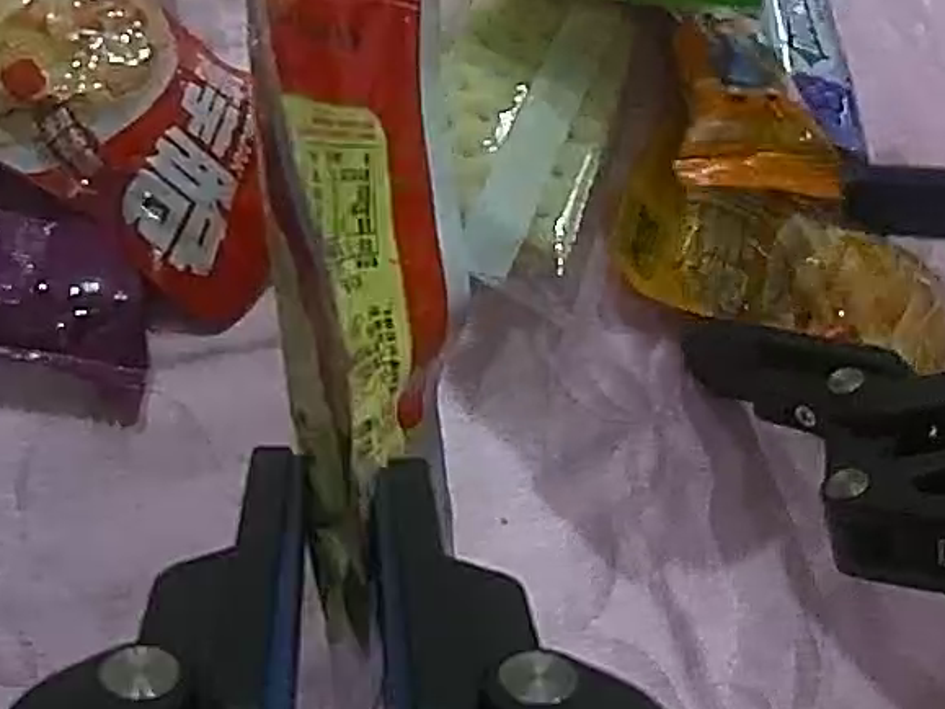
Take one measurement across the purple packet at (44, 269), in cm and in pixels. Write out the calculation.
Physical size ≈ 3.0 cm
Edges: (13, 361), (66, 205)
Size in the image = √((66 - 13)² + (361 - 205)²) = 165 px
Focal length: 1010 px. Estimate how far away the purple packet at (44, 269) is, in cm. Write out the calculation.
Depth = focal length · physical size / size in the image = 1010 · 3.0 / 165 = 18.4 cm
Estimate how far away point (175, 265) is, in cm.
18.0
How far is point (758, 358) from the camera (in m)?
0.169
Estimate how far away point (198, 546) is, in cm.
16.1
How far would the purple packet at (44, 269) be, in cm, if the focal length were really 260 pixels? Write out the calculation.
Depth = focal length · physical size / size in the image = 260 · 3.0 / 165 = 4.7 cm
